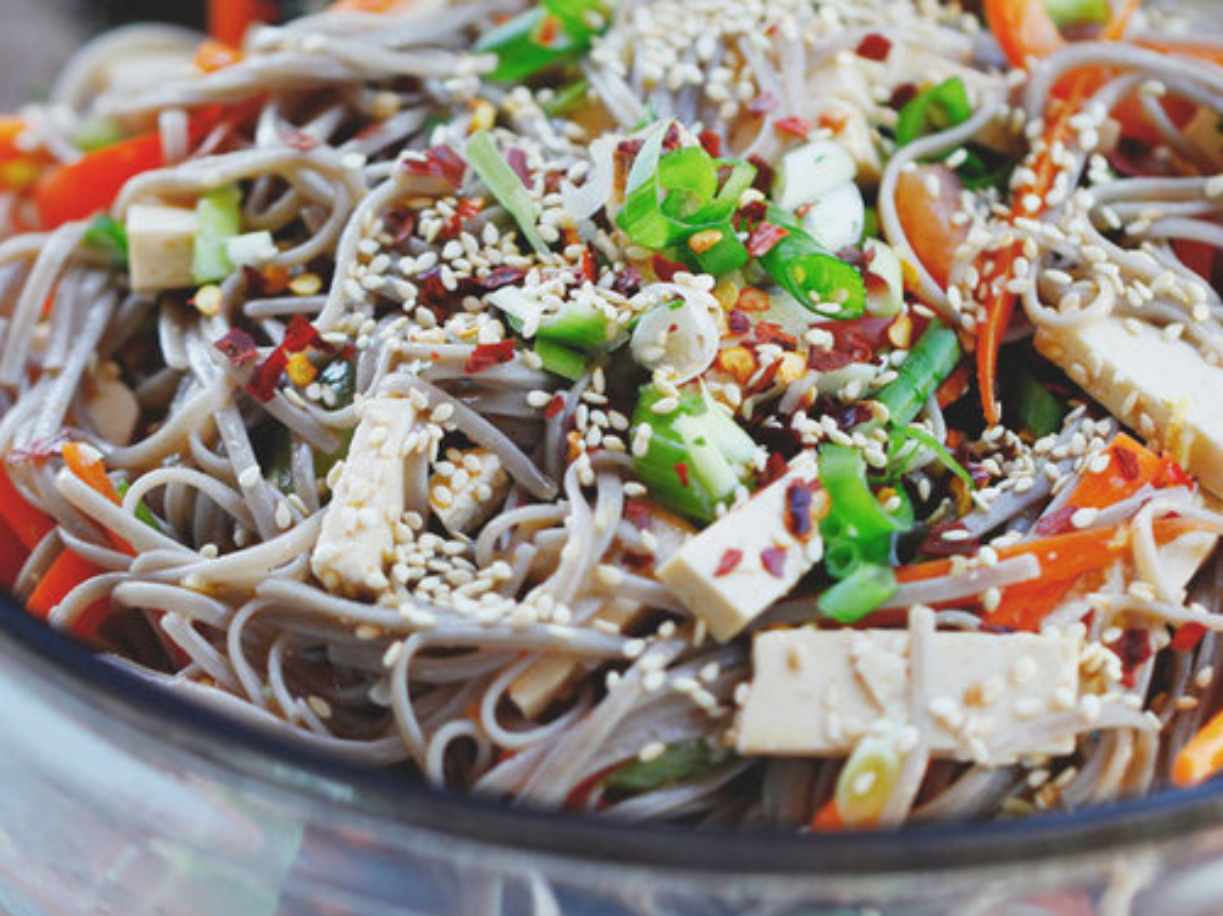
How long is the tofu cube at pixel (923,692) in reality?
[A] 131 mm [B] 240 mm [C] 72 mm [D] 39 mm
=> [D] 39 mm
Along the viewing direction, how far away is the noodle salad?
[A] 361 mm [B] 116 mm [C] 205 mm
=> [A] 361 mm
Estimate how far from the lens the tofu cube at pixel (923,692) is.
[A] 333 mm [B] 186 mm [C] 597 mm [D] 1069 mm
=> [A] 333 mm
